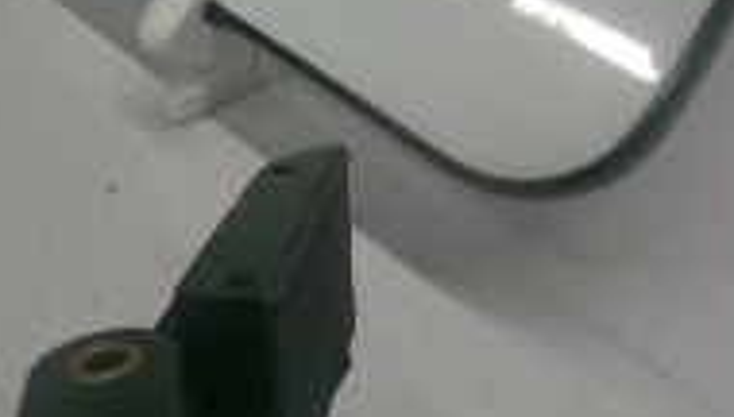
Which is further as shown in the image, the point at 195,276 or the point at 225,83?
the point at 225,83

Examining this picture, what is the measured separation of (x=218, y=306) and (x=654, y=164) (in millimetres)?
158

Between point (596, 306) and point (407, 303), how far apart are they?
0.041 meters

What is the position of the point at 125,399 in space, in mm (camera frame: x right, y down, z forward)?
(-18, 14, 67)

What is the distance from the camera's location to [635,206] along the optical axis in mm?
195

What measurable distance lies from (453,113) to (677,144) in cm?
7.4

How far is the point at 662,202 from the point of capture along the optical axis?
0.195 metres

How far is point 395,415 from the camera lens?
0.166m

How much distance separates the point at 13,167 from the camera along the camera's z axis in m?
0.219

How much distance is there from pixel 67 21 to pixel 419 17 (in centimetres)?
13.0

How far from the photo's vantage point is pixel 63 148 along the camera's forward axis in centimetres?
22.3

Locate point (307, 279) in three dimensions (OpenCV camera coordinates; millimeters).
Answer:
(-5, 7, 81)

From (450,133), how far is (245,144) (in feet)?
0.225

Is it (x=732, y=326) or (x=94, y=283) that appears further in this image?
(x=94, y=283)

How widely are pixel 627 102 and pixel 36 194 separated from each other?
142 mm

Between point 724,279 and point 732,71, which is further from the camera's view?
point 732,71

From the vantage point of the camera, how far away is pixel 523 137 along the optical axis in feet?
0.527

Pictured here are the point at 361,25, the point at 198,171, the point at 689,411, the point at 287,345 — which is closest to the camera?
the point at 287,345

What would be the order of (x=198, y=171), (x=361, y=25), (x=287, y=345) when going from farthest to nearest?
1. (x=198, y=171)
2. (x=361, y=25)
3. (x=287, y=345)

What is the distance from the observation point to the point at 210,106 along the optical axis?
226 millimetres

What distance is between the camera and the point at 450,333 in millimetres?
177

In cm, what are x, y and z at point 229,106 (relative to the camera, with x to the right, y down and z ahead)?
(-3.5, -2.7, 22.8)

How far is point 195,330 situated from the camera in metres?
0.073
